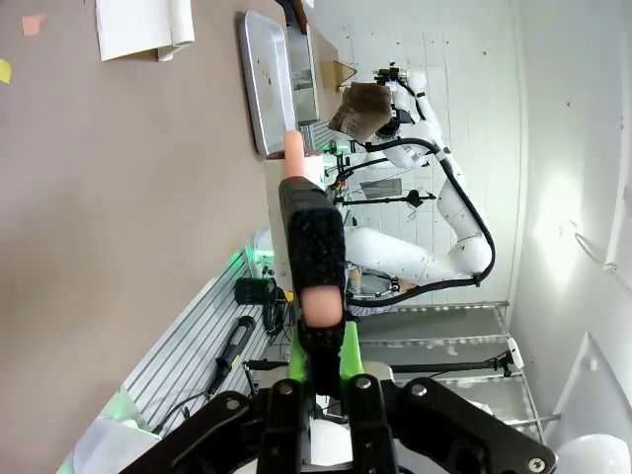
Which is farther out, the point at (380, 26) or the point at (155, 118)?
The point at (380, 26)
Which is farther out, the point at (204, 26) or the point at (247, 232)?
The point at (247, 232)
Which is farther out, the point at (450, 72) or the point at (203, 443)?
The point at (450, 72)
What's the depth to the point at (429, 34)?
328.9 cm
Could you tell me how far apart the point at (204, 26) and the point at (429, 34) really are?
370.2 cm
